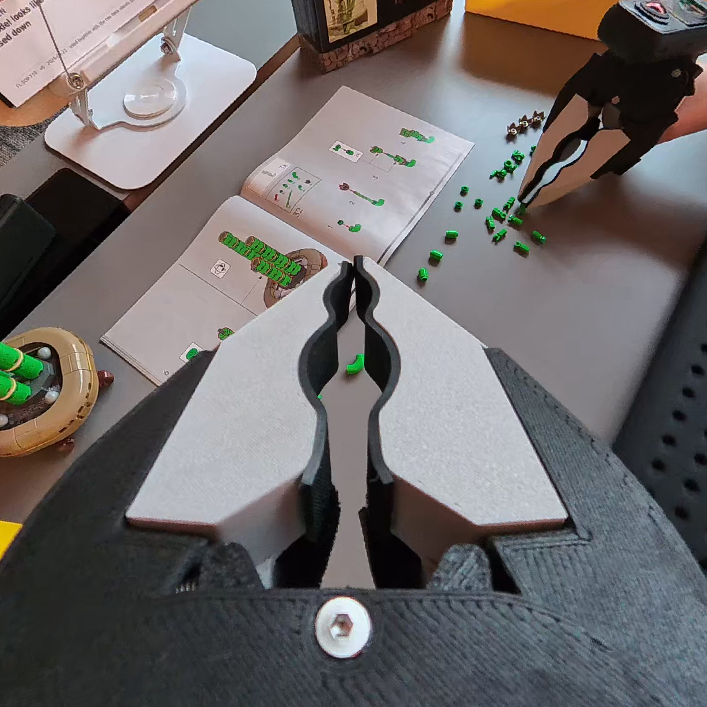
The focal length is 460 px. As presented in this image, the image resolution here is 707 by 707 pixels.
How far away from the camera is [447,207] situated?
454 millimetres

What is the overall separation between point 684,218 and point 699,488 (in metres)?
0.254

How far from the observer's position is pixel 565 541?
0.214 feet

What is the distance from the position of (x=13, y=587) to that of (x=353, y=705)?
4.4 cm

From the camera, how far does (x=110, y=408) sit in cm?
41.0

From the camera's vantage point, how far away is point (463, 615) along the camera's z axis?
0.054 m

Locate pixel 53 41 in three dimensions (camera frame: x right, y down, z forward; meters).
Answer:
(-0.231, -0.243, 0.333)

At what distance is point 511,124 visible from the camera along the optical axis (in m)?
0.474

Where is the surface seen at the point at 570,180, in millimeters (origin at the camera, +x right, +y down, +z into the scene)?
(197, -160, 401)

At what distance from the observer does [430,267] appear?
0.434 metres

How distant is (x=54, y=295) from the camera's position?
450 millimetres

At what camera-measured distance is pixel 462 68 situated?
0.516 meters

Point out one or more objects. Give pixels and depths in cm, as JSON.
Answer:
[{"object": "table", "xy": [581, 291], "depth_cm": 41.6}]
